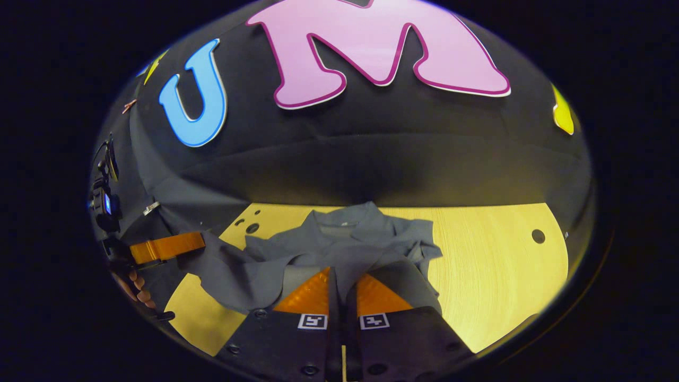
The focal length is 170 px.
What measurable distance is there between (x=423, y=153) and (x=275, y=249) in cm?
41.9

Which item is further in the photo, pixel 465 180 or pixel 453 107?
pixel 465 180

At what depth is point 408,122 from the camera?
22.9 cm

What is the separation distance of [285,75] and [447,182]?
38.4cm

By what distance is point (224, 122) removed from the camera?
0.272 metres

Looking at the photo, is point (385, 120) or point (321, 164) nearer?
point (385, 120)

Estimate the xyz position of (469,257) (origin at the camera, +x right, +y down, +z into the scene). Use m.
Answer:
(0.270, 0.145, 0.256)

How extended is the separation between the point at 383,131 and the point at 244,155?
32.5cm

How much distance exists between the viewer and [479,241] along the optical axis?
0.276 meters

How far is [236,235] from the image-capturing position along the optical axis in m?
0.504

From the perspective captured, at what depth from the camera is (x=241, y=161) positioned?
1.259 ft

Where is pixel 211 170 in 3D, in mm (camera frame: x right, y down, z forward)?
(-430, -94, 442)

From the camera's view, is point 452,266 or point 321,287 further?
point 452,266

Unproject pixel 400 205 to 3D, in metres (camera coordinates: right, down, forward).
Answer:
(0.156, 0.028, 0.424)

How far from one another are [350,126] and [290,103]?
0.108 metres

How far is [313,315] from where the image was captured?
0.065 meters

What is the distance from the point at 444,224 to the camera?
0.355 m

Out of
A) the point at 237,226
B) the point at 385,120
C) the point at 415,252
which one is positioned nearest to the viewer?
the point at 385,120

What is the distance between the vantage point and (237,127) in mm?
286

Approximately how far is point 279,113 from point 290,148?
8.9cm

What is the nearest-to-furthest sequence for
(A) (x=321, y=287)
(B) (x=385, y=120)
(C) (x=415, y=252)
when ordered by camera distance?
(A) (x=321, y=287)
(B) (x=385, y=120)
(C) (x=415, y=252)

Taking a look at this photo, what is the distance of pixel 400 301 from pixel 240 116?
15.37 inches

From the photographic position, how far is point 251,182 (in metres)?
0.468
